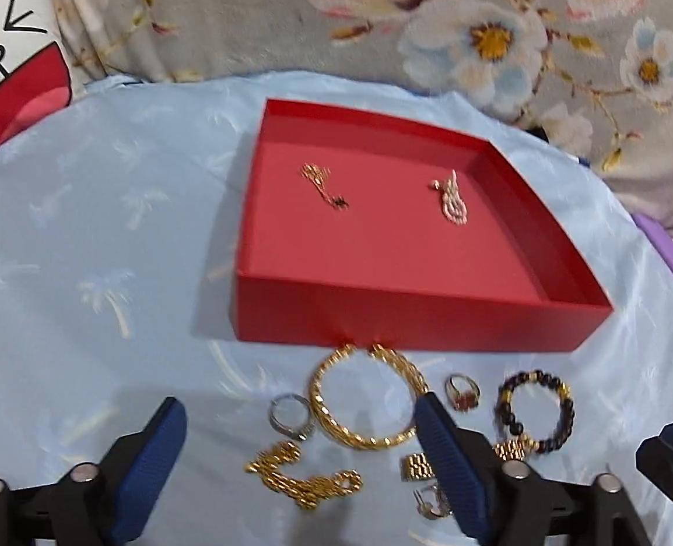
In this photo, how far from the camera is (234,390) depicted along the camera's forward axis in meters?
0.156

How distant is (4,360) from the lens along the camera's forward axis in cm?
12.6

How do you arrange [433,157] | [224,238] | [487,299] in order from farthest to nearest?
[433,157], [224,238], [487,299]

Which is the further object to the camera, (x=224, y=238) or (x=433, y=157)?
(x=433, y=157)

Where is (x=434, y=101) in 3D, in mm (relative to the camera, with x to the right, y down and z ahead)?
(147, -250, 469)

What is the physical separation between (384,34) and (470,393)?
1.495 ft

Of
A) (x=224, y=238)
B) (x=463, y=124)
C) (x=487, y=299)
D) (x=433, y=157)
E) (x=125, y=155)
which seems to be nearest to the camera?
(x=487, y=299)

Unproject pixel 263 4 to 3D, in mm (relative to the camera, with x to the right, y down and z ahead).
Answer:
(-82, -357, 368)

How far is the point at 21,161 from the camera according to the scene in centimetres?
25.6

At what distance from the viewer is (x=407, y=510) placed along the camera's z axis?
5.13 inches

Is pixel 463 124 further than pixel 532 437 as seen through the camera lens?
Yes

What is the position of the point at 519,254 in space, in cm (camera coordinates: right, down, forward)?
(16.5, -1.9, 29.4)

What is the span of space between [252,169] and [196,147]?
0.136 metres

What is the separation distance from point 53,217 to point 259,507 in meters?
0.250

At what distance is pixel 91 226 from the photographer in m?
0.212

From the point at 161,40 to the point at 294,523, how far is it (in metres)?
0.558

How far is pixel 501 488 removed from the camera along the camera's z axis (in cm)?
6.5

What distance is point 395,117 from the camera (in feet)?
1.092

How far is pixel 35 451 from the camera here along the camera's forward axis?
0.103m

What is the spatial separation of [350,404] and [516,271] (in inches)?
7.53

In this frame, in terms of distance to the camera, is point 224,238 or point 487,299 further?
point 224,238

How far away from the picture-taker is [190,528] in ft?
0.345

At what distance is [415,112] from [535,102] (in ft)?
0.796
